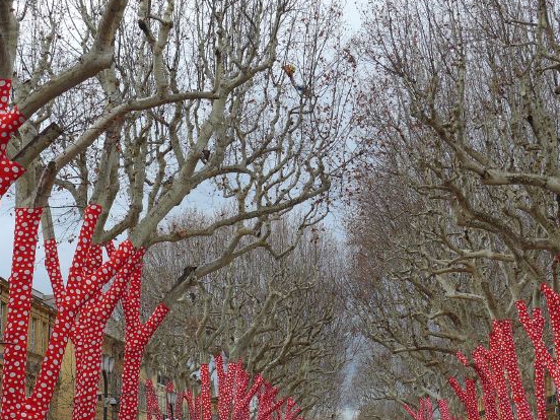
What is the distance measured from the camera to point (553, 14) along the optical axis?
27.1 metres

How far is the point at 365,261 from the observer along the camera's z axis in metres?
49.5

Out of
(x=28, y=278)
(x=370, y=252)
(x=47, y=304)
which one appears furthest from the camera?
(x=47, y=304)

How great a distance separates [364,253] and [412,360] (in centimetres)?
1610

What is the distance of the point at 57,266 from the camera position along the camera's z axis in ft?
86.7

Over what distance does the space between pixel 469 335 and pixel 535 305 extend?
8.65 m

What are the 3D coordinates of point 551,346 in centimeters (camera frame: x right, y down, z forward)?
(1537, 773, 6511)

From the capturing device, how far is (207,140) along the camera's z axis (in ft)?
86.2

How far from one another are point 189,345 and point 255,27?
25.4 meters

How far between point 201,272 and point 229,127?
403 centimetres

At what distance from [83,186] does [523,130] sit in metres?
11.2

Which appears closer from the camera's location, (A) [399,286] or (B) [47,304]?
(A) [399,286]

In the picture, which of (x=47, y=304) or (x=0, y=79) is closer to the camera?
(x=0, y=79)

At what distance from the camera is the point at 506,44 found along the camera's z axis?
25385 millimetres

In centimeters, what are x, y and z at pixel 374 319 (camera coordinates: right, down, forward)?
(440, 506, 5329)

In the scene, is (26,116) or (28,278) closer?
(26,116)

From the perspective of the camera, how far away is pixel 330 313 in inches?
2182

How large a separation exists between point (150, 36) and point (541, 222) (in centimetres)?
1139

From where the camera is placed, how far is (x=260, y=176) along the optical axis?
31882 mm

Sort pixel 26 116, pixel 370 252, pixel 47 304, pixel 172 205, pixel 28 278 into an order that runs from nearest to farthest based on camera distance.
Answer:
pixel 26 116 < pixel 28 278 < pixel 172 205 < pixel 370 252 < pixel 47 304

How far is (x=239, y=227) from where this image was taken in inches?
1311

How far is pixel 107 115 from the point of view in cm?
1972

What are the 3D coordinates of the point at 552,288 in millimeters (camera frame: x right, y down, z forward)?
(7949, 2297, 33587)
